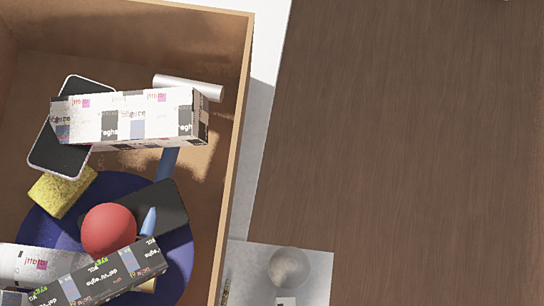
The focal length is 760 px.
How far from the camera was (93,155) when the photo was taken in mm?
1238

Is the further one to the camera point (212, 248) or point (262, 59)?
point (262, 59)

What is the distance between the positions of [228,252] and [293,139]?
0.913m

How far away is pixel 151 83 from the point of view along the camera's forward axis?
4.214 feet

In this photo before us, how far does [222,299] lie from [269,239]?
82.1 centimetres

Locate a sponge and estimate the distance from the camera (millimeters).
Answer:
(61, 191), 1123 millimeters

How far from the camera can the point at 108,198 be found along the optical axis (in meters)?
1.177

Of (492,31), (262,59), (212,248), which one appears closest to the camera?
(212,248)

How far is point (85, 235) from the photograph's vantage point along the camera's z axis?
1.043 m

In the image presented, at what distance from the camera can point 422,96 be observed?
2148mm

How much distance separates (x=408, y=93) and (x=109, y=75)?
1089 mm

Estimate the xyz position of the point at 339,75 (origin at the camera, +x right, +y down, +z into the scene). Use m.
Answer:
(0.193, -0.219, 2.153)

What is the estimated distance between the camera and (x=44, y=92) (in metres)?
1.268

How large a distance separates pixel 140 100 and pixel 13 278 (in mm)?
305

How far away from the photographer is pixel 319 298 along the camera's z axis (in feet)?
3.888

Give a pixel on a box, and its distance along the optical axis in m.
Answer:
(132, 119), 1.050 m

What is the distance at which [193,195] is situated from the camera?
1226 millimetres

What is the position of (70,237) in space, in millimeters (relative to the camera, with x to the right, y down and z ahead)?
(-306, 128, 1152)

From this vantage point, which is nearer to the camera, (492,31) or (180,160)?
(180,160)
